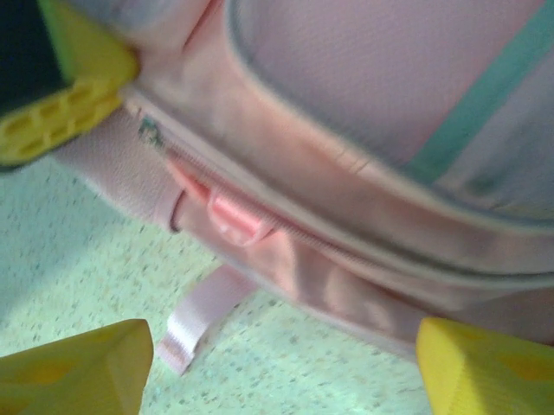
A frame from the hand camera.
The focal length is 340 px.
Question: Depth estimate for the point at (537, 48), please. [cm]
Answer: 9.0 cm

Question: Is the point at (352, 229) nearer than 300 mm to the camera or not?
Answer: yes

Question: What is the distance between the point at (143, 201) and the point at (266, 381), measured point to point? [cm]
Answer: 12.5 cm

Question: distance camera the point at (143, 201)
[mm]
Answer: 174 mm

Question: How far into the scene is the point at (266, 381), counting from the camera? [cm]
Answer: 19.8 cm

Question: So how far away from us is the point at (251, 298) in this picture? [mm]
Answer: 204 mm

